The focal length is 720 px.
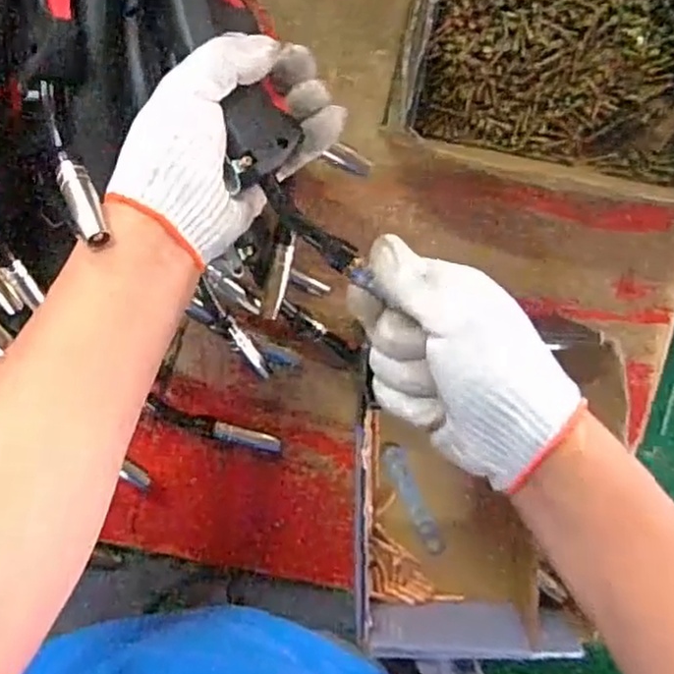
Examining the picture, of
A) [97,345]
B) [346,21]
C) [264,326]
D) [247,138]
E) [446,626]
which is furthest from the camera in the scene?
[446,626]

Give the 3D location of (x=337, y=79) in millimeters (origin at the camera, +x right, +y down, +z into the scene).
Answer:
(0, -197, 530)

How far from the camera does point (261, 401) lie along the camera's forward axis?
594 mm

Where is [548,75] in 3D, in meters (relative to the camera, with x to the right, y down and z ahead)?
(0.154, -0.195, 0.535)

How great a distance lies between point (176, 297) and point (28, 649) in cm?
17.4

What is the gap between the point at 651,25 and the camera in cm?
53.7

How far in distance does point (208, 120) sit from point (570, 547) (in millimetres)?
281

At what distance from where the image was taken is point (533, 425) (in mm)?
383

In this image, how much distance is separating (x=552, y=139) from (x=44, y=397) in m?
0.414

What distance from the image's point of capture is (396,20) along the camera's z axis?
530 mm

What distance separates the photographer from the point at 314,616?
2.091ft

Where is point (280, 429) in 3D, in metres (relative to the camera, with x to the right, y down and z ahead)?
(-0.049, 0.071, 0.603)

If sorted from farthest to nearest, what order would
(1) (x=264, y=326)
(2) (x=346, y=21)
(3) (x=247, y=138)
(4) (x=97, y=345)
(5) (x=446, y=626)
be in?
(5) (x=446, y=626), (1) (x=264, y=326), (2) (x=346, y=21), (3) (x=247, y=138), (4) (x=97, y=345)

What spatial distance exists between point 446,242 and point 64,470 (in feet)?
1.138

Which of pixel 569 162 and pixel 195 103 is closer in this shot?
pixel 195 103

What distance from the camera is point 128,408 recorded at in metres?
0.356

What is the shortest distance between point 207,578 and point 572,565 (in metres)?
0.320

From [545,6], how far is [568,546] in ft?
1.183

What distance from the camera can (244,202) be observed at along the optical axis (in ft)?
1.325

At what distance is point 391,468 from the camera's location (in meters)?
0.600

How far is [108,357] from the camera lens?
13.55 inches

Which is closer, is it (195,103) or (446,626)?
(195,103)

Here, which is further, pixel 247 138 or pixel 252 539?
pixel 252 539
